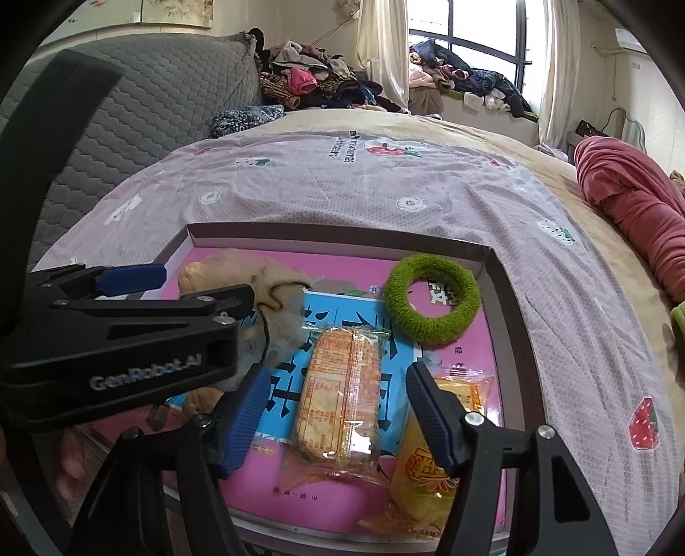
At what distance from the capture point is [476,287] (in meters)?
0.180

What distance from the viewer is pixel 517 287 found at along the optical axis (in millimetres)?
209

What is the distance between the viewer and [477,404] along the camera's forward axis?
115 mm

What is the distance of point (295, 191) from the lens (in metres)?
0.319

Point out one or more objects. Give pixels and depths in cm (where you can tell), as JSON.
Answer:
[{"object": "orange cracker packet", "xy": [342, 397], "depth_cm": 12.2}, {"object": "tray", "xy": [342, 235], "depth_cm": 22.7}, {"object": "green fuzzy ring", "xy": [433, 301]}, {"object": "yellow packet", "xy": [428, 478], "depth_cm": 9.2}]

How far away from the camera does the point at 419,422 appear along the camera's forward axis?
0.296ft

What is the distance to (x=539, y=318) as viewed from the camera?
0.603 ft

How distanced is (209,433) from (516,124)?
2957mm

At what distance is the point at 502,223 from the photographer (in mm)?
268

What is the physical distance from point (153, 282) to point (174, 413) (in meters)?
0.093

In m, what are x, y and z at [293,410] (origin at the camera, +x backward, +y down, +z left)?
(-0.145, 0.066, 0.027)

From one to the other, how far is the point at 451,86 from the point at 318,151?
89.95 inches

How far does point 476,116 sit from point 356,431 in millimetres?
2757

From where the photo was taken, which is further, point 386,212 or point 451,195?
point 451,195

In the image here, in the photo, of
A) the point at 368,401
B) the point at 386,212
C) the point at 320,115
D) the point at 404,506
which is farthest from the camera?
the point at 320,115

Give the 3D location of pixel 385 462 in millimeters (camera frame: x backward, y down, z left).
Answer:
(-123, 89, -25)

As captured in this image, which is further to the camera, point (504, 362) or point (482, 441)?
point (504, 362)

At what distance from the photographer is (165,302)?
0.083m
